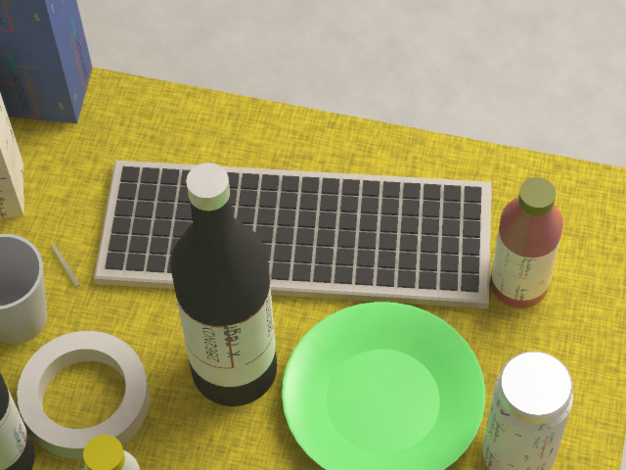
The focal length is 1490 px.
[INFO] distance from camera to the bottle @ (223,296): 1.14 m
[INFO] point-to-point distance the bottle @ (223,296)–the plate @ (383,390): 0.23 m
[INFO] the spot at pixel (471,127) camera range: 2.31 m
[INFO] measured depth of the spot at pixel (122,177): 1.41 m
[INFO] the spot at pixel (282,285) camera depth: 1.35 m
[INFO] straight-line distance the spot at pixel (192,347) to the spot at pixel (122,177): 0.24 m
[INFO] lens-to-spot at pixel (546,305) distance: 1.35 m
